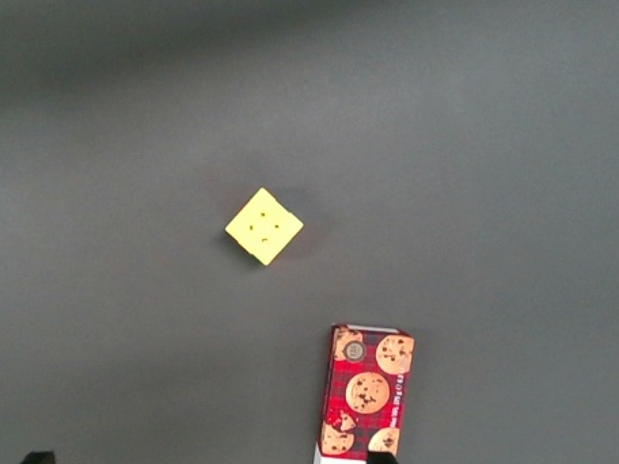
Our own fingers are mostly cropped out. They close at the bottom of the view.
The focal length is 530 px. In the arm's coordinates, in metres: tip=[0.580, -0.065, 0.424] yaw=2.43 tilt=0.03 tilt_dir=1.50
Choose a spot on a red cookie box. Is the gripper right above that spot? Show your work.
Red cookie box: pixel (369, 358)
Going straight down, the gripper lands at: (224, 270)
Error right in the picture ≈ 0.155 m
Error up in the picture ≈ -0.094 m
Picture right, in the arm's axes = (cos(yaw), sin(yaw)) = (cos(2.43), sin(2.43)) = (-0.757, 0.653)
Picture up, in the arm's axes = (-sin(yaw), cos(yaw)) = (-0.653, -0.757)
Move = error right × picture right + error up × picture up = 0.155 × (-0.757, 0.653) + (-0.094) × (-0.653, -0.757) = (-0.056, 0.172) m
New position = tip + move = (0.580, -0.065) + (-0.056, 0.172) = (0.524, 0.107) m
Length of the move = √((-0.056)² + 0.172²) = 0.181 m
Lined up (within 0.02 m)? 0.181 ≥ 0.02, so no
